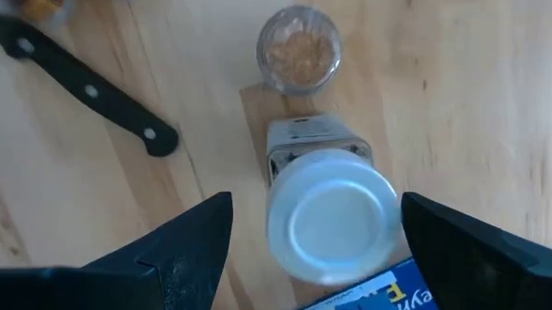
the point at (x=457, y=224) z-depth (centimeters): 7.6
depth gap the point at (x=320, y=60) vs the point at (x=221, y=230) (centimeters): 3.7
the point at (x=34, y=36) camera distance (centimeters): 17.2
the point at (x=468, y=267) camera range (centimeters): 7.0
closest between the point at (x=349, y=171) and the point at (x=112, y=20): point at (x=349, y=171)
the point at (x=457, y=224) → the point at (x=221, y=230) length (centimeters): 6.6
